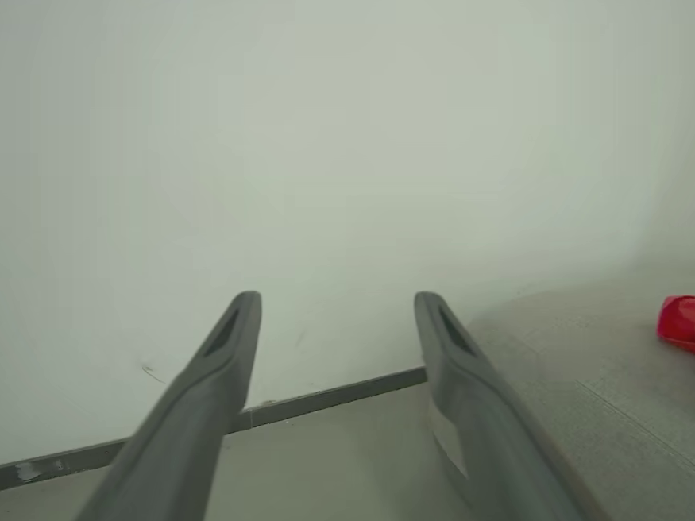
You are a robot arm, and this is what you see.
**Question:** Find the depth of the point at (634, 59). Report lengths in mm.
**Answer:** 779mm

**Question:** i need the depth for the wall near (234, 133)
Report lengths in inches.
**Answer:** 21.7in

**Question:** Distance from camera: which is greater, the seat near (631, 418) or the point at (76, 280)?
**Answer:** The point at (76, 280)

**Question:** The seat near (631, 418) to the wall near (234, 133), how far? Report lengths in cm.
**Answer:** 58.0cm

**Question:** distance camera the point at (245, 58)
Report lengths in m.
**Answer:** 0.515m

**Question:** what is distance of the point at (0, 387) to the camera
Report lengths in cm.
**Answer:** 56.2cm

